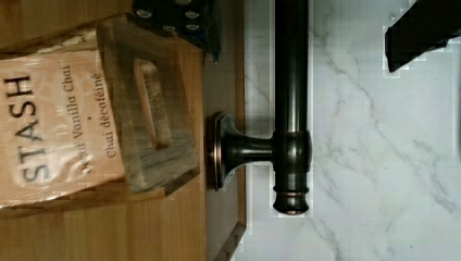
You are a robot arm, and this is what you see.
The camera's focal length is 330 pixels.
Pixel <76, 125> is 16.9 centimetres above the work surface.
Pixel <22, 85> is 17.9 centimetres above the work surface.
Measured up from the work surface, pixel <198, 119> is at 12.7 centimetres.
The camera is 30.3 centimetres above the work surface.
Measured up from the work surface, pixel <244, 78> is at 0.0 centimetres.
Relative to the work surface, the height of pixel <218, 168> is 10.3 centimetres.
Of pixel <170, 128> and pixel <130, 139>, pixel <170, 128> is lower.
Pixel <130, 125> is 18.8 centimetres above the work surface.
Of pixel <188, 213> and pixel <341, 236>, pixel <188, 213> is higher.
